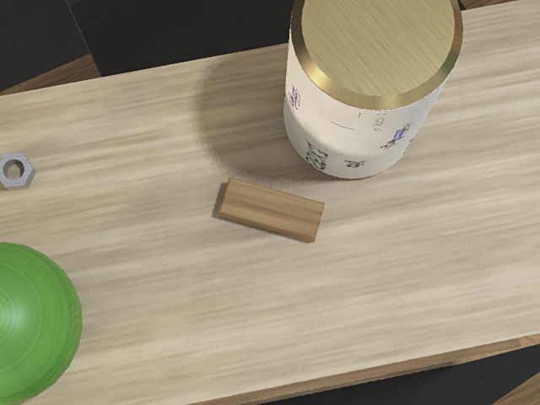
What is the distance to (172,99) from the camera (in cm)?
50.4

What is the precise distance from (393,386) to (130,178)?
2.231ft

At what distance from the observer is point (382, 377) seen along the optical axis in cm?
109.4

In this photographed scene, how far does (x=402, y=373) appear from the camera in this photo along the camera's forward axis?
1.095 metres

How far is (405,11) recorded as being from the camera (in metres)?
0.385

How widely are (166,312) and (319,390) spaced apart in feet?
2.082

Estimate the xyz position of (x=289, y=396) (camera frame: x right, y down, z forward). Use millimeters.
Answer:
(21, 209, 1089)

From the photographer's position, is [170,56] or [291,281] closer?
[291,281]

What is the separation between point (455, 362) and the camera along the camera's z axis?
1056mm

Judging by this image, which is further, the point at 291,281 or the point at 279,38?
the point at 279,38

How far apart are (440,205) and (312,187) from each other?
6.3 cm

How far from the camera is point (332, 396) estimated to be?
43.55 inches

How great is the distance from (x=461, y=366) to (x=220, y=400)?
0.416 m

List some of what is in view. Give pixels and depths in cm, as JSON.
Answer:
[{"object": "nut", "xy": [24, 179], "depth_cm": 48.6}]

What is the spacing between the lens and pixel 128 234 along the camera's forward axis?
49.0cm

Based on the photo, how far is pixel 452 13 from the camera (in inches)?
15.16

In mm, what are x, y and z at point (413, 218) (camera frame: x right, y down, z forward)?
(70, 8, 493)

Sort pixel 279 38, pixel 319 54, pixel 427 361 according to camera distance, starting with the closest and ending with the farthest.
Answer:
pixel 319 54 → pixel 427 361 → pixel 279 38
